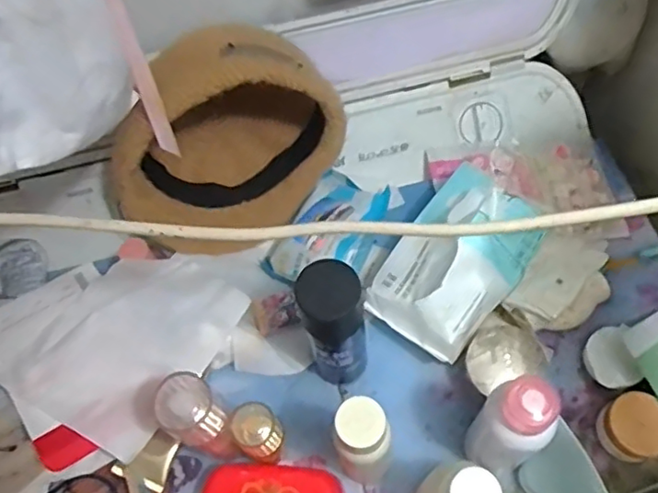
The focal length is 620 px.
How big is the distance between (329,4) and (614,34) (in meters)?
0.33

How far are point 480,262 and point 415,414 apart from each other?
16.3 centimetres

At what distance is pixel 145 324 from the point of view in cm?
60.7

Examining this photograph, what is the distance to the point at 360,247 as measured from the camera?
0.68 meters

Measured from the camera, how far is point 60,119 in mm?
413

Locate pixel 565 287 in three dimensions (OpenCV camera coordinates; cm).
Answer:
(23.3, 3.9, 60.9)

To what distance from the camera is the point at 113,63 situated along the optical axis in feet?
1.45

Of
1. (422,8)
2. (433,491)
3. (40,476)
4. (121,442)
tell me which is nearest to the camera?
(433,491)

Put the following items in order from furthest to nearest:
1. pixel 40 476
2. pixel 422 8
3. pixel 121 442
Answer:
pixel 422 8 > pixel 40 476 > pixel 121 442

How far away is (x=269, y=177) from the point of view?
69.1 cm

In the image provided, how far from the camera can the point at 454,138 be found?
0.74m

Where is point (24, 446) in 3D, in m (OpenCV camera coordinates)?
(-0.284, 0.186, 0.591)

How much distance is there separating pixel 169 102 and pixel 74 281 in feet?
0.81

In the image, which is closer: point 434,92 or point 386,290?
point 386,290

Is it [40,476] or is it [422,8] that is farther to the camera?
[422,8]

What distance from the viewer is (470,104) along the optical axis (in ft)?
2.40

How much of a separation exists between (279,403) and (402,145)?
0.33m

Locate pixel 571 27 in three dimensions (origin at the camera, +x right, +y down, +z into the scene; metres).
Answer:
(0.285, -0.257, 0.711)

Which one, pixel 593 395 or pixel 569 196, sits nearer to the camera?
pixel 593 395

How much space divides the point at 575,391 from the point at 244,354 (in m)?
0.33

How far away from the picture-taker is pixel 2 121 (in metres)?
0.38

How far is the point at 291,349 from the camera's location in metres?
0.65
